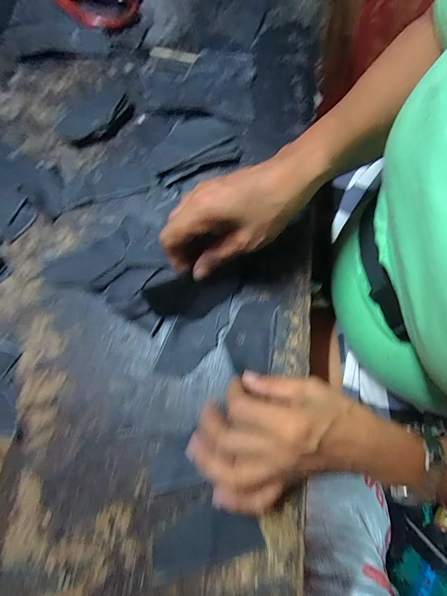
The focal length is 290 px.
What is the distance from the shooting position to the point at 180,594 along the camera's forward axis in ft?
0.663

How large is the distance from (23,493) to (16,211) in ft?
0.918

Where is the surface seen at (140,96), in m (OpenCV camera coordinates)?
(-0.092, -0.228, 0.389)

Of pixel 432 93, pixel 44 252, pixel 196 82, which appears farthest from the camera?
pixel 196 82

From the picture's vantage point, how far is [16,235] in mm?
347

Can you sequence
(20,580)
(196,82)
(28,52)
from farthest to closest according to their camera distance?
(28,52) → (196,82) → (20,580)

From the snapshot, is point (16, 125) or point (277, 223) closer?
point (277, 223)

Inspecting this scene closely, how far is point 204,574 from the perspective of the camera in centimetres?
20.4

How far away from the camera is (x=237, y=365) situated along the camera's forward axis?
0.257 m

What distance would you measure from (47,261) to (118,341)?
0.119 metres

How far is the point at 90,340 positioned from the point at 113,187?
171mm

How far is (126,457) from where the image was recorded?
248 mm

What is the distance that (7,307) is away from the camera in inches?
12.50

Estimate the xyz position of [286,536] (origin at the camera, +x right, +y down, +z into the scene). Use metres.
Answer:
(0.052, 0.196, 0.205)

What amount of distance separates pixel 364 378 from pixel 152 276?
0.263m

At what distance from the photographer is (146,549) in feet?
0.715

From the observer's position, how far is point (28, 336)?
0.304 meters

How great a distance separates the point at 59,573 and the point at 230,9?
646mm

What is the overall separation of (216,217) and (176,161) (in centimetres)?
15.1

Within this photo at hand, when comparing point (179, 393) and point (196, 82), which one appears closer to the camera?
point (179, 393)

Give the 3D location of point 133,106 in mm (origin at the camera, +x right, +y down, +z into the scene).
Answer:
(-98, -213, 381)

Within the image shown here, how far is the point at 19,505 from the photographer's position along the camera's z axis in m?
0.245

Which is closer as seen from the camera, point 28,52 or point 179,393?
point 179,393
